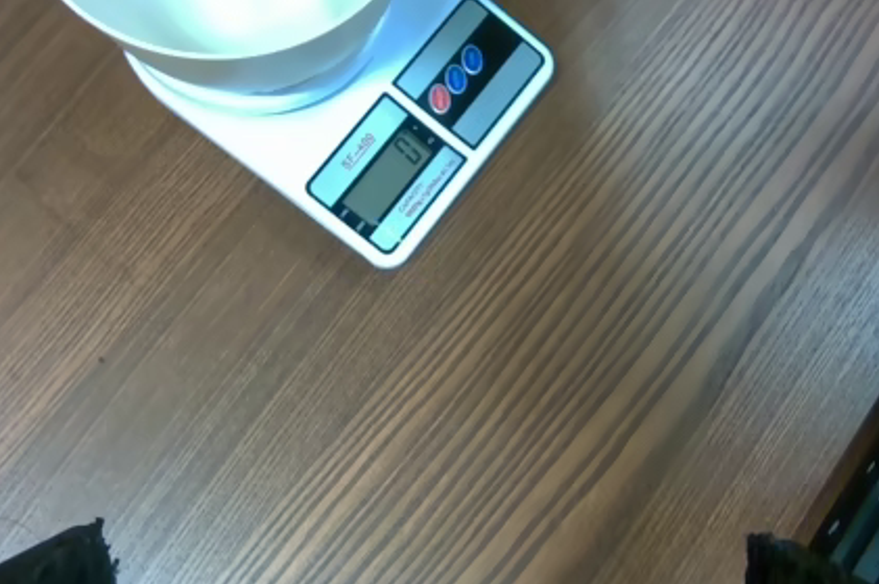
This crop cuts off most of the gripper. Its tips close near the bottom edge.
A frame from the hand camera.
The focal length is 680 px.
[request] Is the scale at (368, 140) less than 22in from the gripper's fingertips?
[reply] yes
